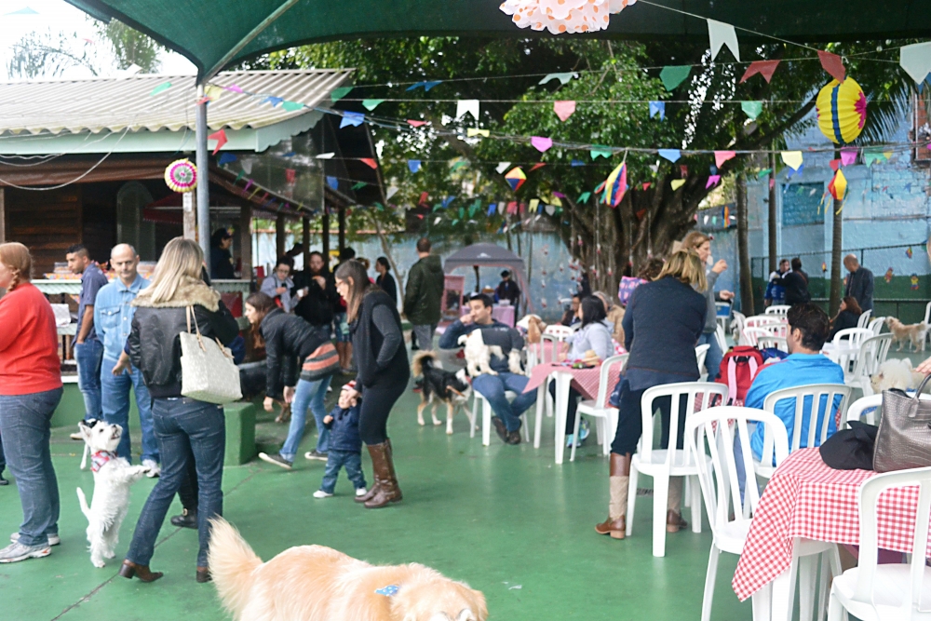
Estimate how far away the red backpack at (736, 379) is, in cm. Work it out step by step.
Opposite edges: (756, 348), (728, 404)
Real span ≈ 36.7 cm
Span in pixels = sqrt((756 - 728)^2 + (404 - 348)^2) = 63 px
Focal length ≈ 870 px
Depth = focal length * real span / span in pixels = 870 * 36.7 / 63 = 506.8 cm
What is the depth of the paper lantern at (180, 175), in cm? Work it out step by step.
Opposite edges: (183, 158), (183, 193)
Real span ≈ 31.2 cm
Span in pixels = 193 - 158 = 35 px
Depth = focal length * real span / span in pixels = 870 * 31.2 / 35 = 775.5 cm
